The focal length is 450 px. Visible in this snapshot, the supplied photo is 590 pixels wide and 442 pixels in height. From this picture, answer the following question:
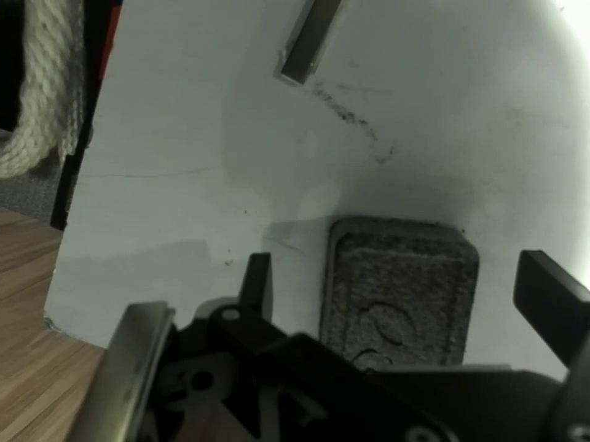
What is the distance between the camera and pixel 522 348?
18.2 centimetres

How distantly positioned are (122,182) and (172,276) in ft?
0.14

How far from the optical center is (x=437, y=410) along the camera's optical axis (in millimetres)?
81

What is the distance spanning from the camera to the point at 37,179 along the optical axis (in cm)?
114.5

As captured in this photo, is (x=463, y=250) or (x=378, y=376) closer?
(x=378, y=376)

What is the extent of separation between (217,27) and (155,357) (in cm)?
12.8

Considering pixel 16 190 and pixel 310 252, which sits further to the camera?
pixel 16 190

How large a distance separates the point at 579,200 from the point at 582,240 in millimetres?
16

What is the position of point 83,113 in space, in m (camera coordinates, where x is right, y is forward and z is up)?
(-0.099, 0.218, 0.051)

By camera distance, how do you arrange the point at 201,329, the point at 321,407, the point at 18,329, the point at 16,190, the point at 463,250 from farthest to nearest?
the point at 16,190, the point at 18,329, the point at 463,250, the point at 201,329, the point at 321,407

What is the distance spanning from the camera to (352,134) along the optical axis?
0.573ft

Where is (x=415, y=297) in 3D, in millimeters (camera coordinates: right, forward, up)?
(44, 161, -28)

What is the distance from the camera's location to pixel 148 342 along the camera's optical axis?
102mm

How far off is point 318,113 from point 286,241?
52mm

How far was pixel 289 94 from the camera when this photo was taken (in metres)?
0.17

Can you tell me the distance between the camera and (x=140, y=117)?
182 millimetres

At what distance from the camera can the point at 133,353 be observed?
98 millimetres

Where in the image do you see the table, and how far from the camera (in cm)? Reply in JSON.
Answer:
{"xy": [162, 208], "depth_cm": 18.6}
